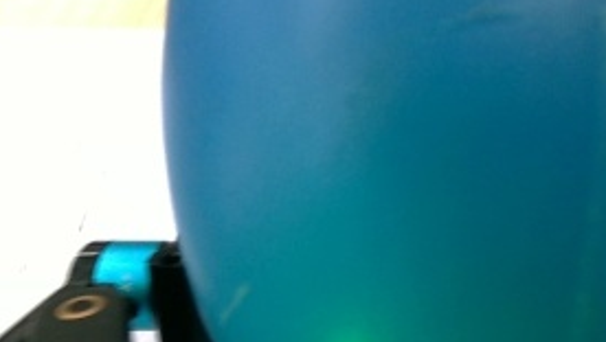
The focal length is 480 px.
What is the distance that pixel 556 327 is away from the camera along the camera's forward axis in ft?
0.110

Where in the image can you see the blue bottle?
[484,196]

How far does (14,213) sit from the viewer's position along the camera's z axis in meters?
0.225

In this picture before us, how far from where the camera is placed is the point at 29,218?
0.224 meters

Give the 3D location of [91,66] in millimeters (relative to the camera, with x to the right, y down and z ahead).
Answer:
(-133, -65, 313)

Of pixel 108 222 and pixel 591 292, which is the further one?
pixel 108 222

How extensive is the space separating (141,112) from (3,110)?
0.245 ft

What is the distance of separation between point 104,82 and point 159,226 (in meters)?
0.126

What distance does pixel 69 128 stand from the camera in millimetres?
271

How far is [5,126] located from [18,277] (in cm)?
10.6

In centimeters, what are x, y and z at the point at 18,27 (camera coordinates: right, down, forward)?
(-19.2, -9.7, 34.1)

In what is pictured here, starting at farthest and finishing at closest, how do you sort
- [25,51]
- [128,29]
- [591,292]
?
1. [128,29]
2. [25,51]
3. [591,292]

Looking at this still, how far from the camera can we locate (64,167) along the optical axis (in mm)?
249

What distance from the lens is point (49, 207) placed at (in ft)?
0.752

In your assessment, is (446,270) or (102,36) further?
(102,36)

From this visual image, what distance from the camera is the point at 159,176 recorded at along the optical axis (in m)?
0.246

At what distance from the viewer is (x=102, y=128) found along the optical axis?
271mm

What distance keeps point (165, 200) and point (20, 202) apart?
0.217ft
